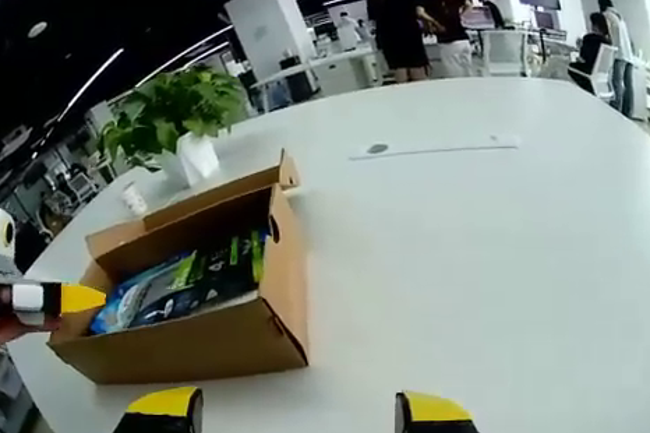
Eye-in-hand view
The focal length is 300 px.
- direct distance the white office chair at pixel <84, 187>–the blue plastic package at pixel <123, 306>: 5272 millimeters.
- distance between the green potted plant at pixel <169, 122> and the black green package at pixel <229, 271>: 494 millimeters.
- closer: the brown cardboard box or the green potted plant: The brown cardboard box.
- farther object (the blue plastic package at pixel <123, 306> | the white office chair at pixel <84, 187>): The white office chair.
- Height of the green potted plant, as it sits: 256 millimeters.
